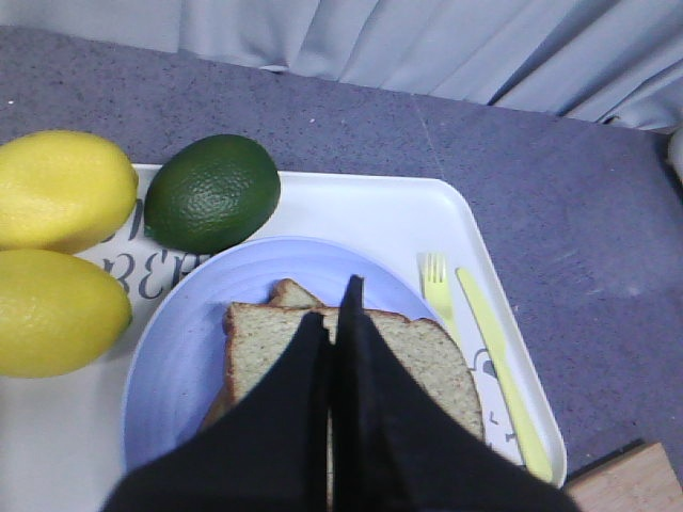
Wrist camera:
Prompt: How far is the spot at (142, 190) from me, looking through this camera?
Response: It's about 0.321 meters away.

Prompt: Which is farther from the spot the photo was taken from, the spot at (599, 352) or the spot at (67, 410)?
Response: My answer is the spot at (599, 352).

Prompt: What depth does the camera see the spot at (355, 146) at?
Response: Roughly 0.458 meters.

Prompt: From the camera, how far is the spot at (27, 287)?
Response: It's about 0.222 meters away.

Prompt: From the camera, how far is the spot at (328, 255)?
Response: 0.363 meters, roughly.

Prompt: Need depth of the spot at (287, 60) from the camera.
Response: 0.435 meters or so.

Prompt: dist the spot at (328, 255) to the spot at (67, 410)?
Response: Just about 0.177 meters.

